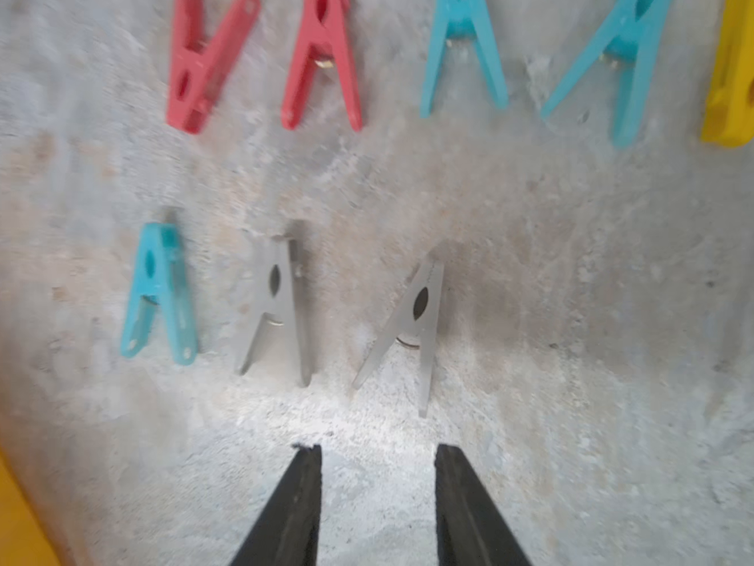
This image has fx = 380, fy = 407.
How do I reposition the tool tip sideways and up or down so it's aimed at the grey plastic A-shaped clothespin at pixel (415, 314), in centimetres? Leave out the unit. Count right and up as positive.
Answer: [1.2, 0.3]
How do I reposition the tool tip sideways and up or down so it's aimed at the teal clothespin at pixel (628, 36), in centimetres? Leave out the unit. Count right and up as positive.
Answer: [7.8, 8.8]
